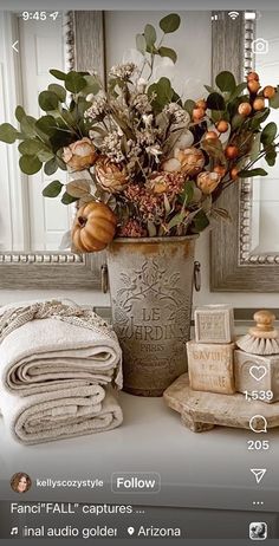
1. What's the z-distance of the peach colored rose located at x=110, y=175 from the camera? Roughly is fine. Don't use digits.
six feet
2. Is the rustic metal bucket at less than 10 feet from the camera?
yes
3. Let me know the depth of the dried hydrangea located at x=146, y=202. Roughly is fine. Don't use digits.
six feet
4. Find the distance between the orange pumpkin located at x=93, y=227 and the camera. Roughly is fine. Don't use digits.
six feet
5. From this vantage point, how far off is pixel x=276, y=456? Roughly is fine. Don't use digits.
five feet
